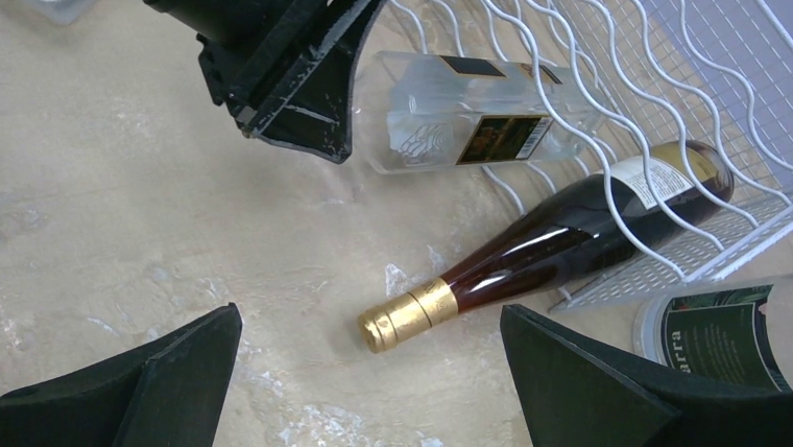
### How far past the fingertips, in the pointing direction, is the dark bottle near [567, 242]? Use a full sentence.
To be level with the dark bottle near [567, 242], the gripper must still advance 13.3 cm.

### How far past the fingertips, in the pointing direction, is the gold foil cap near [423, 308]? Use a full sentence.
To be level with the gold foil cap near [423, 308], the gripper must still advance 8.9 cm.

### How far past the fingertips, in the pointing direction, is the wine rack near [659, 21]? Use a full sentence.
To be level with the wine rack near [659, 21], the gripper must still advance 31.4 cm.

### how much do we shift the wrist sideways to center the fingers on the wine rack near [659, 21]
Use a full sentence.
To be in line with the wine rack near [659, 21], the fingertips should slide 25.7 cm to the right.

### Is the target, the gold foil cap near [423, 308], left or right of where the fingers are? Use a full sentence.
To reach the gold foil cap near [423, 308], the hand has to go right.

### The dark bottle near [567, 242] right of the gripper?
Yes.

